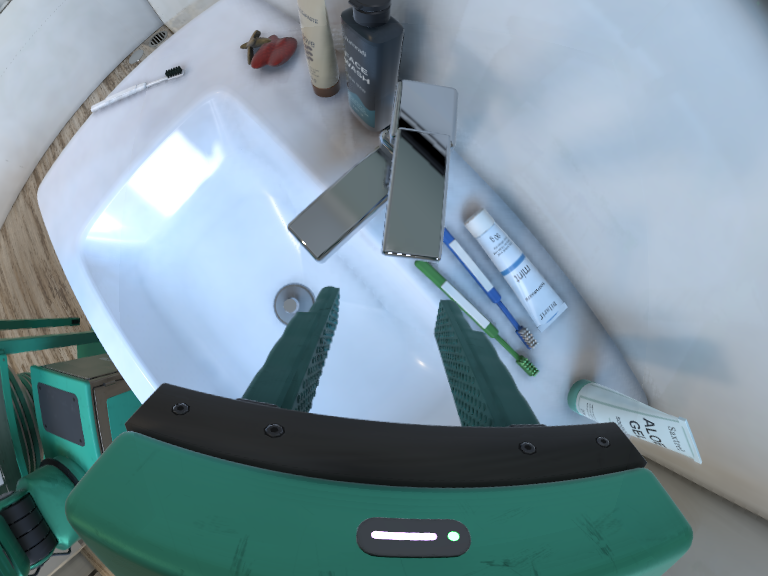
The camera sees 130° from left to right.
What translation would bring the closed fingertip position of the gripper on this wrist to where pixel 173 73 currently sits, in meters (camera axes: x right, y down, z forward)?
(-0.297, -0.315, 0.132)

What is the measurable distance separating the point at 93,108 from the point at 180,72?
0.566 feet

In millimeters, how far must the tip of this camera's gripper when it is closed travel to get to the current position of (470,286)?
169

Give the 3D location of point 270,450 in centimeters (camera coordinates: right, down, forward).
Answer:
(-2.3, 3.3, 6.1)

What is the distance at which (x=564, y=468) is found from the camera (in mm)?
62

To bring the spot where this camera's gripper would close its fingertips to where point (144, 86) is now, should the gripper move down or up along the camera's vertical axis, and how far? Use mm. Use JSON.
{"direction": "up", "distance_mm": 306}

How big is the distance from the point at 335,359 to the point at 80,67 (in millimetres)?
2109

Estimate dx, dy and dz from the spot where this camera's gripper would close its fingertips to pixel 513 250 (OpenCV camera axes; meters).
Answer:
(0.132, -0.053, 0.123)

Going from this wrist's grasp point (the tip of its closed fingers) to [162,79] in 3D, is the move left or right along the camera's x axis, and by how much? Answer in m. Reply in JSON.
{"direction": "left", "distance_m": 0.318}

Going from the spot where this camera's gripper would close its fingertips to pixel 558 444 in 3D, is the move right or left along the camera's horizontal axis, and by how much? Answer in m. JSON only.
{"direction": "right", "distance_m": 0.041}

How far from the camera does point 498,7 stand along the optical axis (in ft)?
0.51

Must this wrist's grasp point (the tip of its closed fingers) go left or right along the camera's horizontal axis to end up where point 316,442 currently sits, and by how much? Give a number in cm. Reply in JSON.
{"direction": "left", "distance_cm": 1.7}

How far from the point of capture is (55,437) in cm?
39.9

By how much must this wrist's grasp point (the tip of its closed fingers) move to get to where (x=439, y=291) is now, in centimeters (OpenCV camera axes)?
(5.5, -1.1, 14.1)

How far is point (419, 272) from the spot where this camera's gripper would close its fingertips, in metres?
0.15

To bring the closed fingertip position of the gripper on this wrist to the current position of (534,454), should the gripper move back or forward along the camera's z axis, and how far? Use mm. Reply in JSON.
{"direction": "back", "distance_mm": 141}

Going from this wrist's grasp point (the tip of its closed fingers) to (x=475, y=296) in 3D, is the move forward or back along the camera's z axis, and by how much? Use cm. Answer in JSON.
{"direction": "forward", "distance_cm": 14.3}

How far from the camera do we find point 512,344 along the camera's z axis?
35.0 cm

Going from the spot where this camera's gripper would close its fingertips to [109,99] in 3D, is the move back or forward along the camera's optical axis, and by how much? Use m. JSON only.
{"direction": "forward", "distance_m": 0.125}
